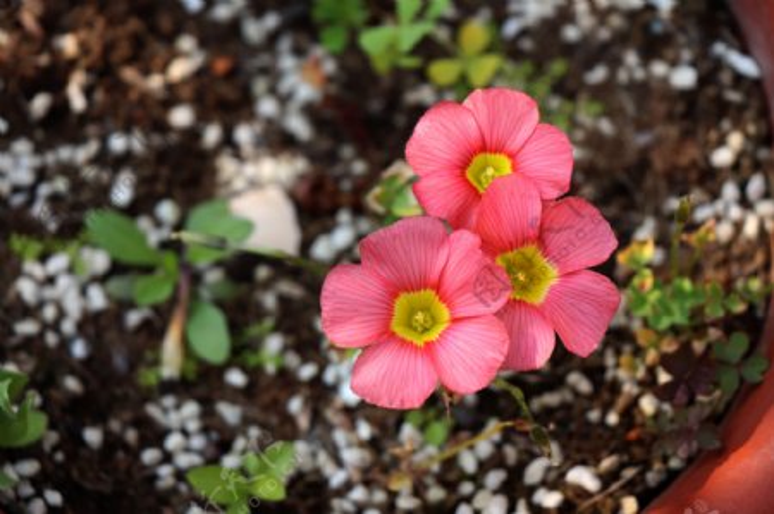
**Question:** Give your best guess for how wide the green sprout at (176, 277) is.
**Answer:** I'd say 1.2 inches.

**Question:** Give your best guess for how wide the pink flower petal at (582, 310) is.
**Answer:** I'd say 0.6 inches.

**Question:** Give your best guess for how wide the white stone at (269, 219) is.
**Answer:** I'd say 0.5 inches.

**Question:** In three-dimensional space, how far apart are the oxalis plant at (472, 270) and the plant stem at (250, 250)?
**Answer:** Roughly 2.3 inches.

**Question:** Which of these is closer to the viewer: the green sprout at (176, 277) or the pink flower at (549, 270)?
**Answer:** The pink flower sits closer.

